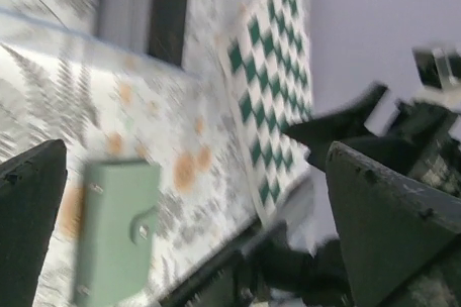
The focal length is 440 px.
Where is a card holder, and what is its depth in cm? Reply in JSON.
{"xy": [122, 182], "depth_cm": 33.3}
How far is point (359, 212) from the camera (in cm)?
11.5
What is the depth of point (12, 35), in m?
0.255
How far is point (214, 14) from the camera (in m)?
0.486
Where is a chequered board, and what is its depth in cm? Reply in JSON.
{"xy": [266, 56], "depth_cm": 63.3}
